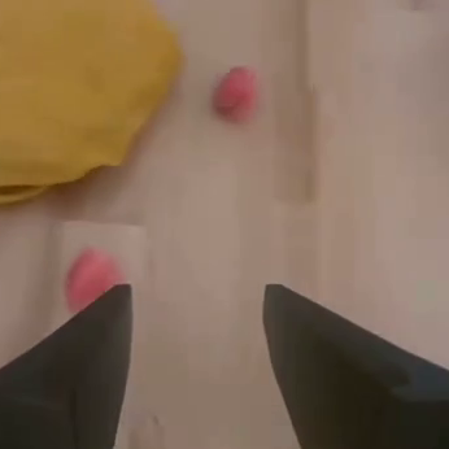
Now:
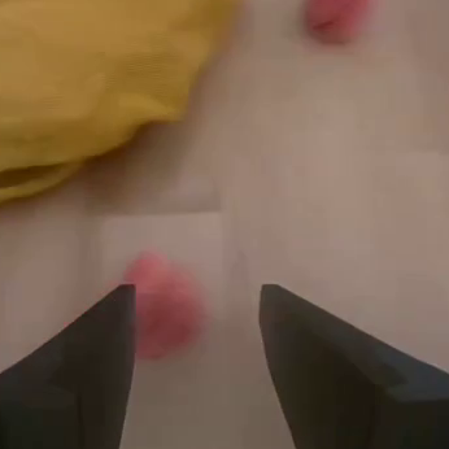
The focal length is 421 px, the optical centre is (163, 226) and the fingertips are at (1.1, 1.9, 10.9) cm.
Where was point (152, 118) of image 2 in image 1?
[103, 163]
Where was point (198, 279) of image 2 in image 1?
[125, 268]
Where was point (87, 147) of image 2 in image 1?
[60, 176]
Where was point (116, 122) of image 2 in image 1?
[80, 163]
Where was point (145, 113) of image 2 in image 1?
[99, 160]
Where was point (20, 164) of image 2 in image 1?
[14, 182]
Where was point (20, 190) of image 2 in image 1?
[7, 198]
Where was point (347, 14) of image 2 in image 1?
[242, 105]
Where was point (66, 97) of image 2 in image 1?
[50, 146]
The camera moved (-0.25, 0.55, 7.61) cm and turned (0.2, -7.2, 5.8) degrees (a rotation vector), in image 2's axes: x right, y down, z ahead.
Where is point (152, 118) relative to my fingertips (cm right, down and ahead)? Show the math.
Same point in image 1: (103, 163)
Lens distortion: small
With the camera's turn undone = (103, 163) rotated by (-0.2, 7.2, -5.8) degrees = (150, 169)
Shift in y = 169 - 118 = 51 px
Pixels from centre = 169 - 226 = -57 px
Depth = (focal length × move down - pixels from centre × move ahead) / shift = (421 × 0.55 - (-57) × 7.61) / 51 = (231.55 - (-433.77)) / 51 = 665.32 / 51 = 13.0 cm
Right of the camera = (x - centre x) × depth / focal length = (152 - 163) × 13.0 / 421 = -0.3 cm
Down from the camera = (y - centre y) × depth / focal length = (118 - 226) × 13.0 / 421 = -3.3 cm
Offset = (right, down, depth) - fingertips = (-0.3, -3.3, 13.0) - (1.1, 1.9, 10.9) = (-1.4, -5.2, 2.1) cm
Between the fingers? no
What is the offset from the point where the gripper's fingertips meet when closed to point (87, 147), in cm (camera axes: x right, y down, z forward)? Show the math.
Same point in image 1: (60, 176)
Lens distortion: small
With the camera's turn undone = (60, 176) rotated by (-0.2, 7.2, -5.8) degrees = (110, 186)
Shift in y = 186 - 147 = 39 px
Pixels from centre = 186 - 226 = -40 px
Depth = (focal length × move down - pixels from centre × move ahead) / shift = (421 × 0.55 - (-40) × 7.61) / 39 = (231.55 - (-304.4)) / 39 = 535.95 / 39 = 13.7 cm
Right of the camera = (x - centre x) × depth / focal length = (87 - 163) × 13.7 / 421 = -2.5 cm
Down from the camera = (y - centre y) × depth / focal length = (147 - 226) × 13.7 / 421 = -2.6 cm
Offset = (right, down, depth) - fingertips = (-2.5, -2.6, 13.7) - (1.1, 1.9, 10.9) = (-3.6, -4.5, 2.8) cm
Between the fingers? no
